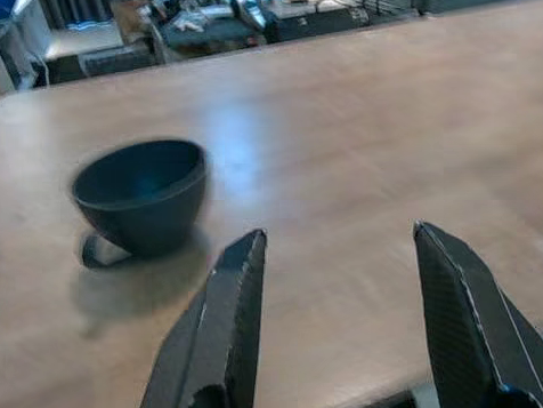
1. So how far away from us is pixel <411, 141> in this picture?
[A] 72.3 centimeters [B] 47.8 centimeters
[B]
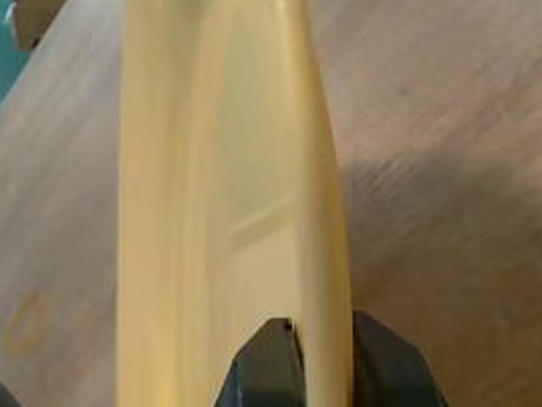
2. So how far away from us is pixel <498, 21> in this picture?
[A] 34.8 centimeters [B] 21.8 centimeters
[B]
